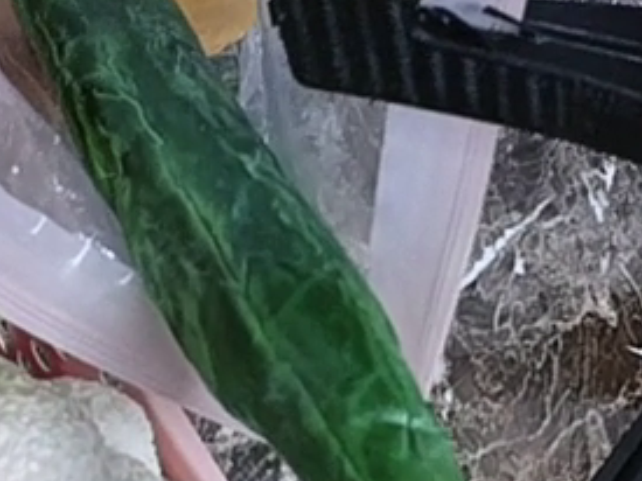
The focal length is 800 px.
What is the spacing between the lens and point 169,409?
164 millimetres

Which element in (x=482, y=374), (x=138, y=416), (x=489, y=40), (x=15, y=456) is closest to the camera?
(x=489, y=40)

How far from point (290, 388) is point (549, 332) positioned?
0.280 m

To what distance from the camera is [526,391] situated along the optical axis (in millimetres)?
337

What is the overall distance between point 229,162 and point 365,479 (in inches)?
1.93

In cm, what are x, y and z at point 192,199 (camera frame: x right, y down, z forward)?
(-1.8, -0.6, 11.3)

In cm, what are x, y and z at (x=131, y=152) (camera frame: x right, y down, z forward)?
(-2.9, -1.3, 12.1)

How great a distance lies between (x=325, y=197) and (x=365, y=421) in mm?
37

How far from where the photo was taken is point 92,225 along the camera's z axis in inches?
4.83

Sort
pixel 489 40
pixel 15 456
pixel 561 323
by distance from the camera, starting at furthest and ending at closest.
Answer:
pixel 561 323, pixel 15 456, pixel 489 40

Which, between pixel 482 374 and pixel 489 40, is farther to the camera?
pixel 482 374

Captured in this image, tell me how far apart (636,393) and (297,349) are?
32.9 centimetres

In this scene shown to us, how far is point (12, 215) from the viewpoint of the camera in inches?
4.41

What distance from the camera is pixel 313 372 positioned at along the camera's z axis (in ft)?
0.322

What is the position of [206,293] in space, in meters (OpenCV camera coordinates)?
(-0.016, 0.007, 0.108)

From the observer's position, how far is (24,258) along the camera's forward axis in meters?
0.114

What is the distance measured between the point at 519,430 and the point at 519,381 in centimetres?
2.2

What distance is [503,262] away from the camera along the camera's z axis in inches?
13.88

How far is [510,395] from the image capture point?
1.084 feet

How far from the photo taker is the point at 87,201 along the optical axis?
0.405ft

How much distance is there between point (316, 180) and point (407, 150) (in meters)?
0.018

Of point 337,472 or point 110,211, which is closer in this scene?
point 337,472
